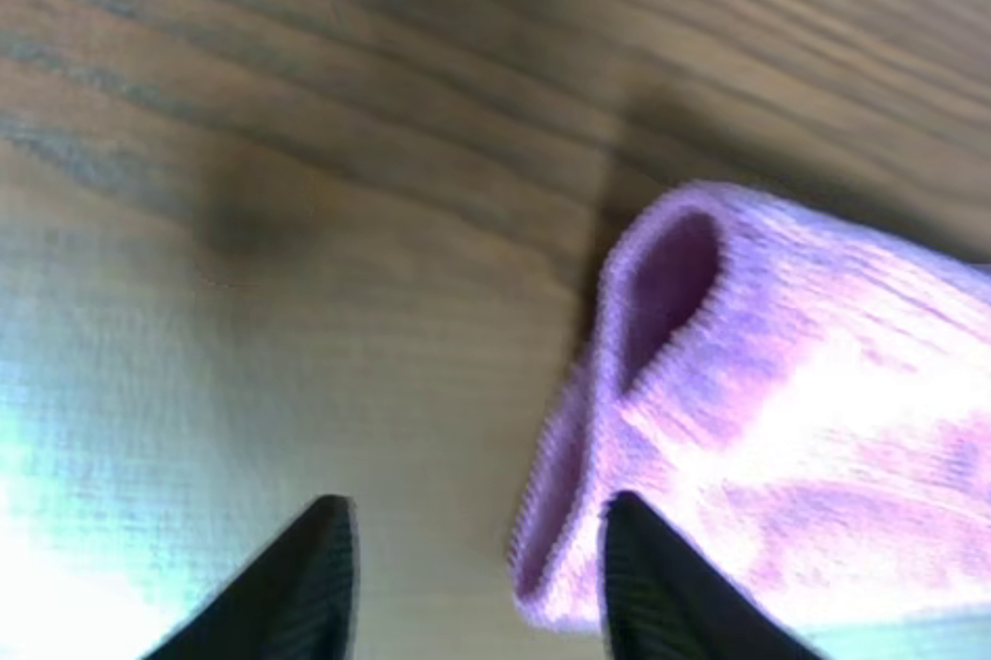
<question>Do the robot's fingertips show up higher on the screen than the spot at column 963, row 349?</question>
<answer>no</answer>
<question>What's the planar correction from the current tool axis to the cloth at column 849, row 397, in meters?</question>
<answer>0.103 meters to the right, then 0.034 meters down</answer>
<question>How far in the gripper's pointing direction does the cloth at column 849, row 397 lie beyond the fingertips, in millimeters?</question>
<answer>79 millimeters</answer>
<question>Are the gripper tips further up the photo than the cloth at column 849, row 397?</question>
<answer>no</answer>
